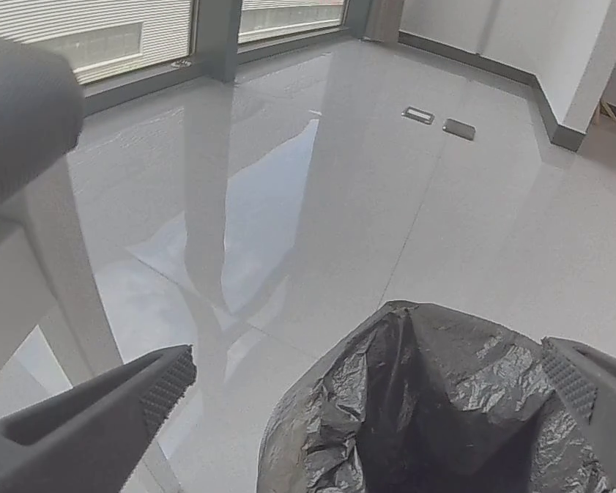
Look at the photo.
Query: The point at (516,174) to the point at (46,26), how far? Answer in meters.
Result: About 1.428 m
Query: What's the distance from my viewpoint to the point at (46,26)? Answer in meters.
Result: About 0.742 m
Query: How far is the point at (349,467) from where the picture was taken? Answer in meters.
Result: About 0.222 m
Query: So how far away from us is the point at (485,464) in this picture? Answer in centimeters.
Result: About 28.1 cm
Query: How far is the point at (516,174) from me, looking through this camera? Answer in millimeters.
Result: About 1102 mm
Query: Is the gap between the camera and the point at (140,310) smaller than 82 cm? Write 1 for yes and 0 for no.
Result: 1
